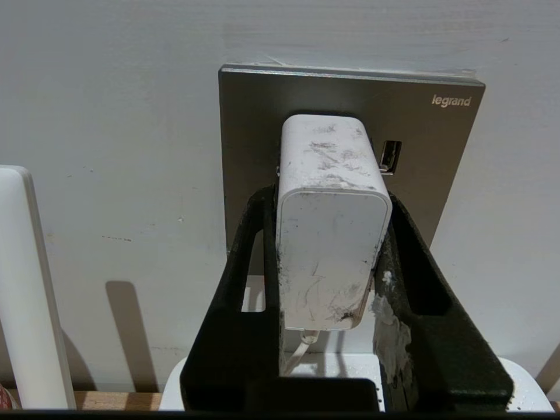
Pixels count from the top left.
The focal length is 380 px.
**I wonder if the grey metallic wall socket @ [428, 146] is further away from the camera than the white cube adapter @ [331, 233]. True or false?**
True.

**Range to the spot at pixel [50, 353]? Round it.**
12 cm.

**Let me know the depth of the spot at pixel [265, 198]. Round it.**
12 cm.

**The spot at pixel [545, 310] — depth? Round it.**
21 cm.

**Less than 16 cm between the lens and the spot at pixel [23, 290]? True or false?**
True.

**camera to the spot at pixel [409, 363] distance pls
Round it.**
8 cm.

